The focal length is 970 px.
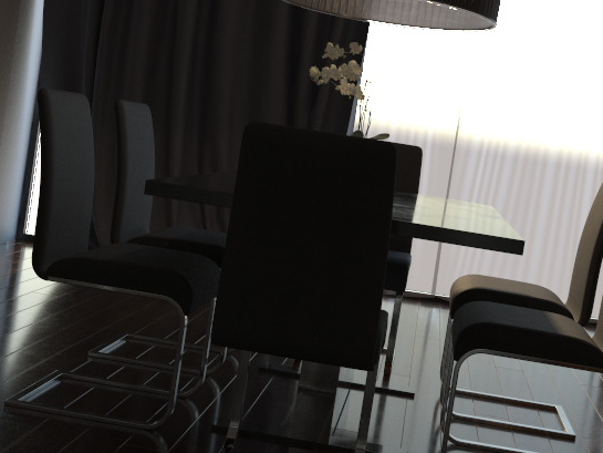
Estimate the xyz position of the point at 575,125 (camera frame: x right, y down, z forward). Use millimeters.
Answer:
(1738, -636, 6027)

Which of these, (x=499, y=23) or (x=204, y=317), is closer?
(x=204, y=317)

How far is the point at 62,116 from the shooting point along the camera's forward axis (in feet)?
10.1

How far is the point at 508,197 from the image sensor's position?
602 cm

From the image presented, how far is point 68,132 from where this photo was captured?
3.11 m

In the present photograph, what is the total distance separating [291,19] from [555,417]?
3.09m

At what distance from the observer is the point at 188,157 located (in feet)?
19.5

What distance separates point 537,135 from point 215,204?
3782 mm

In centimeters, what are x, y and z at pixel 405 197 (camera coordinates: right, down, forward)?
(40, -11, 375)

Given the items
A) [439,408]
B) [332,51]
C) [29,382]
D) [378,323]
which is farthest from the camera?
[439,408]

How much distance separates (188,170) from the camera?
19.5ft

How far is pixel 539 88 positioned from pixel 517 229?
0.91 meters

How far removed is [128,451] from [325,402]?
1.99 ft

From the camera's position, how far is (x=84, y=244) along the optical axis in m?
3.35

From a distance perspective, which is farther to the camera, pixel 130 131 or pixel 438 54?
pixel 438 54

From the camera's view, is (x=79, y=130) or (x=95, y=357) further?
(x=95, y=357)

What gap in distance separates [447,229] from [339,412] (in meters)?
1.00

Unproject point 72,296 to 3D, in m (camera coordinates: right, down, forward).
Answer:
(-1.09, 0.33, 4.79)

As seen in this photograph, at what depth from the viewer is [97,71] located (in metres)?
5.85

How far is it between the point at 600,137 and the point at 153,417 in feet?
12.6

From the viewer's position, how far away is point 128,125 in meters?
3.72

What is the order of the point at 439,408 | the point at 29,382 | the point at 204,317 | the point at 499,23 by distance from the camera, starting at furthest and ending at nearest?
1. the point at 499,23
2. the point at 204,317
3. the point at 439,408
4. the point at 29,382

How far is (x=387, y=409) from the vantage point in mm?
3579
